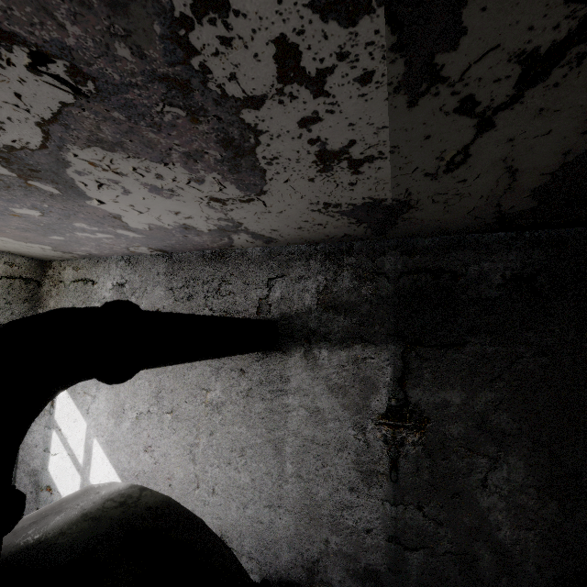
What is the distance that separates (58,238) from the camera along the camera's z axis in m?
5.75

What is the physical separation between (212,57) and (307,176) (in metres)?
1.48

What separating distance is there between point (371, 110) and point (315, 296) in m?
3.55

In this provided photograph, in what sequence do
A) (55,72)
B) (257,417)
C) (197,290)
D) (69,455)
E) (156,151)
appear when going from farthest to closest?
(69,455), (197,290), (257,417), (156,151), (55,72)

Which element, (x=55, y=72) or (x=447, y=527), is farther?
(x=447, y=527)

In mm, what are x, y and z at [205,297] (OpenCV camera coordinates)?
(-1841, 87, 6168)

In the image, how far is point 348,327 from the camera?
5121 mm

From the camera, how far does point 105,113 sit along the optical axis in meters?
2.23

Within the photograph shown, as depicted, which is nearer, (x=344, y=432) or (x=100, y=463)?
(x=344, y=432)

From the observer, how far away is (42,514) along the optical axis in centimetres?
253

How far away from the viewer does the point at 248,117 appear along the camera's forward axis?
223cm

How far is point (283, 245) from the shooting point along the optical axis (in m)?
5.69

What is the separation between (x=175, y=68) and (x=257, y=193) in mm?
1709

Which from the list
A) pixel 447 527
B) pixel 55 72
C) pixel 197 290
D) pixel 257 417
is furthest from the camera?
pixel 197 290

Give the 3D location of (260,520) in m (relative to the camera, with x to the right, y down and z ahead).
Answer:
(-0.60, 4.05, 5.23)

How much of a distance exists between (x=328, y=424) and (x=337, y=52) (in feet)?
16.3

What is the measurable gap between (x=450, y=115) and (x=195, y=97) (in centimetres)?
182

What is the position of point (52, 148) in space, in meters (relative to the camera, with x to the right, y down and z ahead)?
(-2.23, -1.35, 2.72)

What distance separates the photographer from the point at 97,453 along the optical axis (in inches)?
261

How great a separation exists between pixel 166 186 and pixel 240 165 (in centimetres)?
108

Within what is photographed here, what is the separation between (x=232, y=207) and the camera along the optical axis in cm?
395

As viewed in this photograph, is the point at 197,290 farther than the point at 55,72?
Yes

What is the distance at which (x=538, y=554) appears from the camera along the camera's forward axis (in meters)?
3.94
